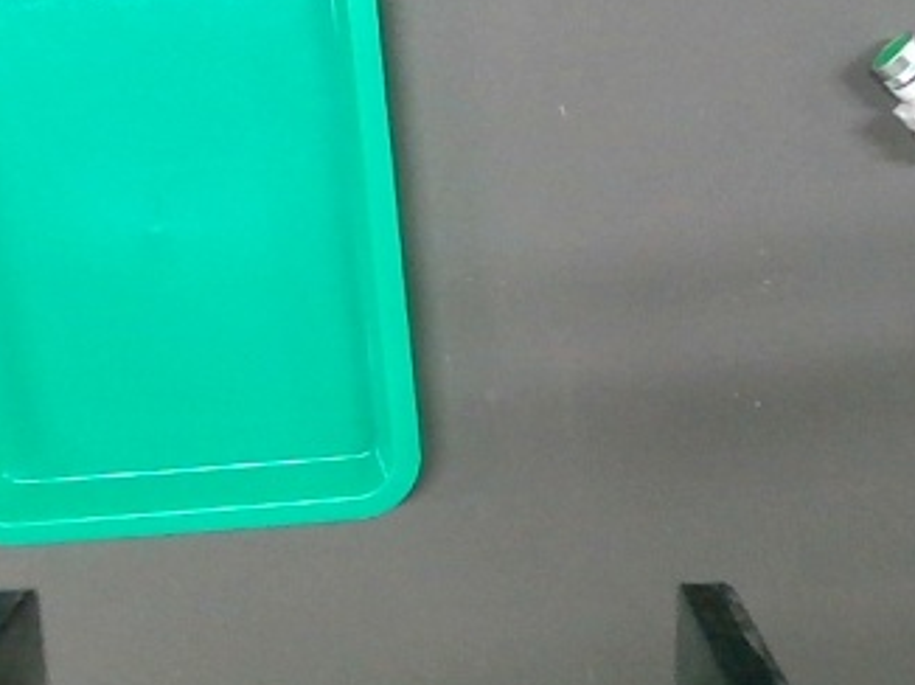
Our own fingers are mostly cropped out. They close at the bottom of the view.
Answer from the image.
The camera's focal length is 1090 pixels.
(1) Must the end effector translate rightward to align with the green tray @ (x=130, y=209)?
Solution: no
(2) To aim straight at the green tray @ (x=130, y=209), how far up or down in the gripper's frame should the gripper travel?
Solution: 46 millimeters up
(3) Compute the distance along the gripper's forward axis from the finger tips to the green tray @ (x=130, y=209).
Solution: 418 millimeters
